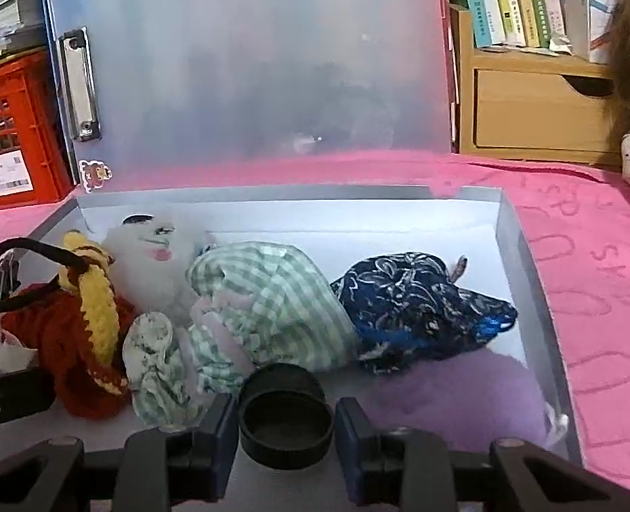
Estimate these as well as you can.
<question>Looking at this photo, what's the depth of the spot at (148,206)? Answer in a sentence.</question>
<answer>The distance from the camera to the spot at (148,206) is 335mm.</answer>
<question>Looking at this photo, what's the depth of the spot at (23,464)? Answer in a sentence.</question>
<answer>The distance from the camera to the spot at (23,464) is 71mm.</answer>
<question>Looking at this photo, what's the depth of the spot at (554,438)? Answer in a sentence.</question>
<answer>The distance from the camera to the spot at (554,438) is 142mm.</answer>
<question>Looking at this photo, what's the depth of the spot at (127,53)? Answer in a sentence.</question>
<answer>The distance from the camera to the spot at (127,53) is 379mm.</answer>
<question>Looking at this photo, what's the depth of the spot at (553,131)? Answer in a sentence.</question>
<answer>The distance from the camera to the spot at (553,131) is 398mm.</answer>
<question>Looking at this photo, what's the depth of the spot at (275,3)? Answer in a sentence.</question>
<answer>The distance from the camera to the spot at (275,3) is 366mm.</answer>
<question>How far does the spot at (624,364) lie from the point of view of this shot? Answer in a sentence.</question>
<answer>The depth at the spot at (624,364) is 208mm.</answer>
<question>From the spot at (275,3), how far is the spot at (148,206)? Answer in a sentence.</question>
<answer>Between the spot at (275,3) and the spot at (148,206), the distance is 190mm.</answer>
